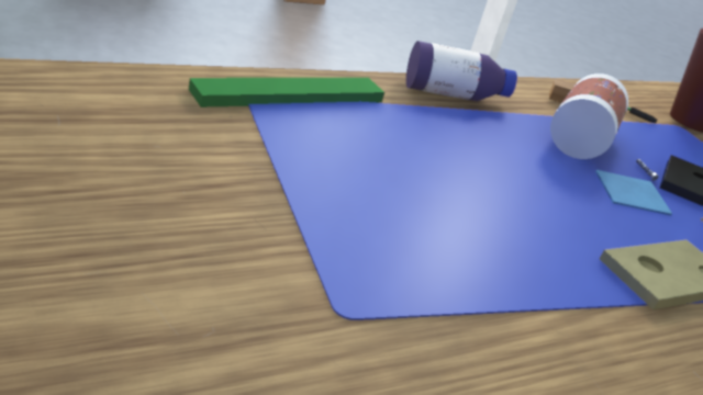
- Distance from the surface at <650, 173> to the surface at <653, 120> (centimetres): 16 centimeters
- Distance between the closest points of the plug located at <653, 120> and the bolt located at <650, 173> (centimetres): 14 centimeters
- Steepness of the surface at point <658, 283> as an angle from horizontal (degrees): 0°
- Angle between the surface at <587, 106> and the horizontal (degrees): 90°
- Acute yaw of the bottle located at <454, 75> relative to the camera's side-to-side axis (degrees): 4°
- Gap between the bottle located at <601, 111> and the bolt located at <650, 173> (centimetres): 3 centimeters
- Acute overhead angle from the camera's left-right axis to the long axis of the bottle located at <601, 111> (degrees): 63°
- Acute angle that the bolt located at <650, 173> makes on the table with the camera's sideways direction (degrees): 78°
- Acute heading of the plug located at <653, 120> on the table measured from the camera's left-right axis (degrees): 37°
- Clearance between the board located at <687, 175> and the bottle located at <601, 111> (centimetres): 6 centimeters
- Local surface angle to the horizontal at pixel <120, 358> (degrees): 0°
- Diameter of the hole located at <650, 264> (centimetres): 2 centimeters
